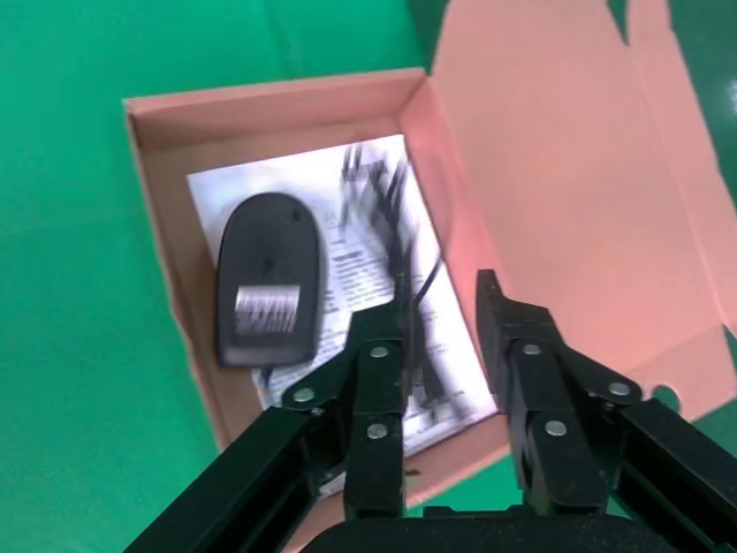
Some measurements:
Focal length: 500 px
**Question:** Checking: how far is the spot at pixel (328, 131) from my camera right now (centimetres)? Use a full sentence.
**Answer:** In camera coordinates, the spot at pixel (328, 131) has a depth of 35.7cm.

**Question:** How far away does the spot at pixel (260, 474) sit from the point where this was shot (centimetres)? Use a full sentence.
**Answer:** The spot at pixel (260, 474) is at a depth of 8.1cm.

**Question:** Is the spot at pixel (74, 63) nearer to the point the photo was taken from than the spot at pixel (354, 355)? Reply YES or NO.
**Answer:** NO

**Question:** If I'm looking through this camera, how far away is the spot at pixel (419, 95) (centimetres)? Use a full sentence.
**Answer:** The spot at pixel (419, 95) is at a depth of 34.0cm.

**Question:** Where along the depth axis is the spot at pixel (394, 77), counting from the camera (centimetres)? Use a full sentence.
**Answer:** The distance between the lens and the spot at pixel (394, 77) is 32.4cm.

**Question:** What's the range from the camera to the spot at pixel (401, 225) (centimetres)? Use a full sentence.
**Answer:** The spot at pixel (401, 225) appears at a camera distance of 36.4cm.

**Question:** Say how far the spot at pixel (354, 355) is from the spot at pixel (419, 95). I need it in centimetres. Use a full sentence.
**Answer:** The distance from the spot at pixel (354, 355) to the spot at pixel (419, 95) is 27.2cm.

